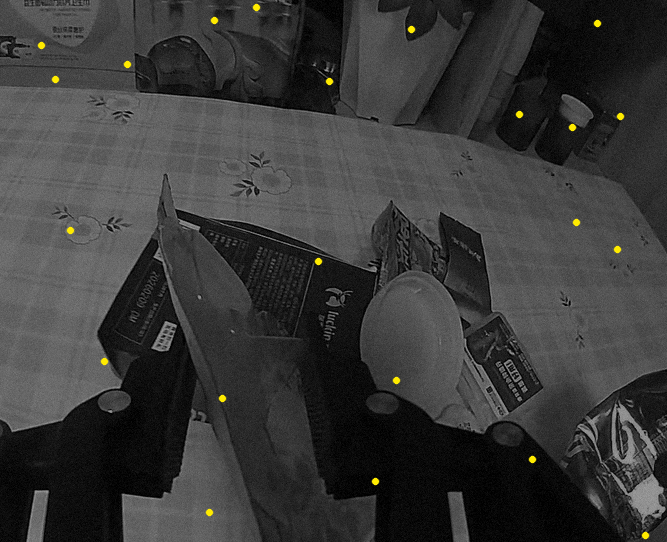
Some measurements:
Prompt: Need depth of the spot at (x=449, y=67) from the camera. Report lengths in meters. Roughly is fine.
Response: 0.55

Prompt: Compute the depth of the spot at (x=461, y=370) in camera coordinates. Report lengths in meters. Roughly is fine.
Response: 0.30

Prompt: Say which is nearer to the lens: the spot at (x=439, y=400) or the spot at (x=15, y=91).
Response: spot at (x=439, y=400)

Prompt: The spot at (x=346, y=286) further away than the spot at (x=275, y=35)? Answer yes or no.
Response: No.

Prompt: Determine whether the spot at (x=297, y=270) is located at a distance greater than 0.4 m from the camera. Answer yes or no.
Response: No.

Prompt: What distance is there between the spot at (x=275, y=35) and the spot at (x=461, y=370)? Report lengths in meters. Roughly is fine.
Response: 0.39

